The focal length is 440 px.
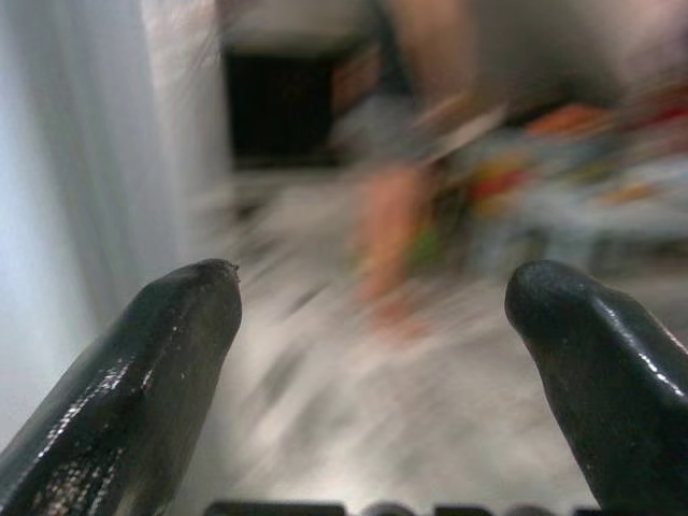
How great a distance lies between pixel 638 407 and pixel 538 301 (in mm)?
31

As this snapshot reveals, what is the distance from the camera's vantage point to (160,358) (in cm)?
6.4

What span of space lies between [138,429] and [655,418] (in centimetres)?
7.1

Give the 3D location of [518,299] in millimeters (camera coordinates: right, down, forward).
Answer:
(39, 9, 100)

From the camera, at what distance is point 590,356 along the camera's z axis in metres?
0.074

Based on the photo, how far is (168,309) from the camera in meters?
0.071

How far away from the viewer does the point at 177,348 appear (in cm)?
6.9

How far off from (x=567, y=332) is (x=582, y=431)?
0.056 ft

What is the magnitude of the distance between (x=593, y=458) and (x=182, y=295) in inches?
2.93

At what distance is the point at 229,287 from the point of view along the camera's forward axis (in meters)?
0.095

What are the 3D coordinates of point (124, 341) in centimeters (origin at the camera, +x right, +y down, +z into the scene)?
(-3.3, 1.2, 6.4)

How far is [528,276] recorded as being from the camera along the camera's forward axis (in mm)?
98

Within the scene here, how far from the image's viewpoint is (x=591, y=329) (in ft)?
0.246

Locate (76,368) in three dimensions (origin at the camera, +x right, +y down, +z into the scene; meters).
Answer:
(-0.038, 0.015, 0.061)

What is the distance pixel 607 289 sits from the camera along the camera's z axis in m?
0.080

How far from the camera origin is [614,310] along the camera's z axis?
74 mm

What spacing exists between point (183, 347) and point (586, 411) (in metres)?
0.068
